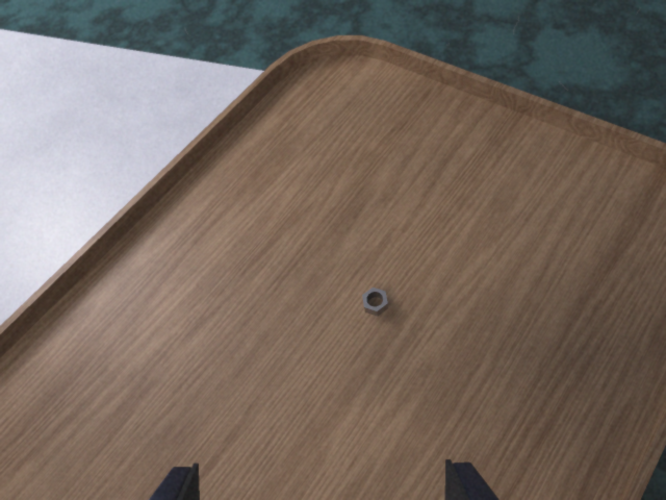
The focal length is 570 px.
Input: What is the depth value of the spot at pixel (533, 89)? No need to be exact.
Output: Its depth is about 29 cm.
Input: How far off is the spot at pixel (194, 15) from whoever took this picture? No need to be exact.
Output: It's 36 cm away.
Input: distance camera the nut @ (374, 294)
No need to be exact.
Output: Somewhere near 23 cm.
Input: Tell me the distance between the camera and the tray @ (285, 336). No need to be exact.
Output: Close to 23 cm.
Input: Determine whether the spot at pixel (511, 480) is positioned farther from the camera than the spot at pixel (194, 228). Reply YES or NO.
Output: NO
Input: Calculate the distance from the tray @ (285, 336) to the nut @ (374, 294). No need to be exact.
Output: roughly 4 cm
